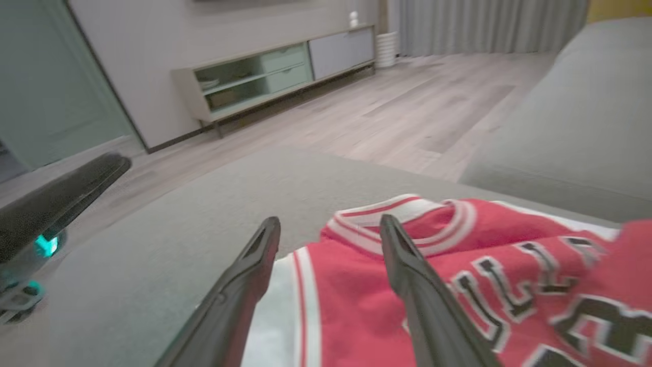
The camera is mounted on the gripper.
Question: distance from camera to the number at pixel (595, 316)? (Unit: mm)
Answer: 143mm

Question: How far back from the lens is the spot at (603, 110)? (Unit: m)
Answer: 0.457m

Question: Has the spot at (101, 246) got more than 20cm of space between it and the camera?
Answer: yes

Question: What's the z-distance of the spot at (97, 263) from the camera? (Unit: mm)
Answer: 351mm

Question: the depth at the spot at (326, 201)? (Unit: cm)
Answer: 34.5cm

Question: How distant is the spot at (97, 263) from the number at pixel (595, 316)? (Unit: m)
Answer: 0.535m

